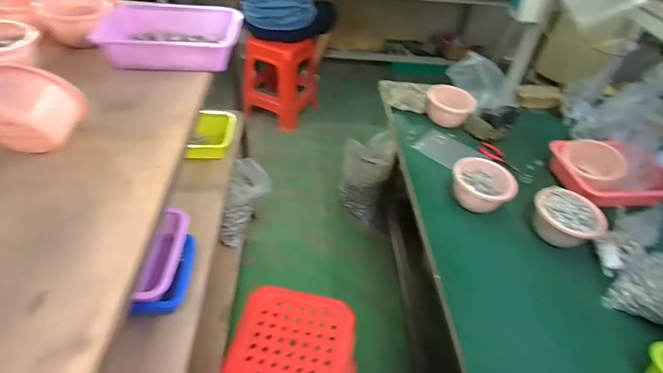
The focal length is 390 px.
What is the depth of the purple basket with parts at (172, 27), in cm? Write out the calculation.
Endpoints: (90, 34), (237, 41)
Real size ~ 35.8 cm
Size in pixels = sqrt((237 - 90)**2 + (41 - 34)**2) = 147 px
Depth = focal length * real size / size in pixels = 390 * 35.8 / 147 = 95.0 cm
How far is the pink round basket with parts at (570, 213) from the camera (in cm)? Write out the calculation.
Endpoints: (532, 221), (607, 221)
Real size ~ 19.7 cm
Size in pixels = 607 - 532 = 75 px
Depth = focal length * real size / size in pixels = 390 * 19.7 / 75 = 102.4 cm
